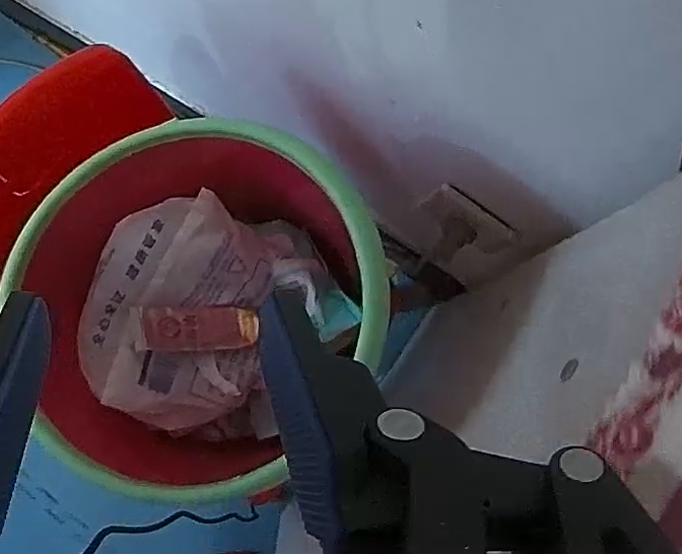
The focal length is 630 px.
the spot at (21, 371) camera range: 90 millimeters
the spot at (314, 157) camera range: 363 millimeters
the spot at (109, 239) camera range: 438 millimeters
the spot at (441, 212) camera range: 581 millimeters
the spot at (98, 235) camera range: 434 millimeters
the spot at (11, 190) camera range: 409 millimeters
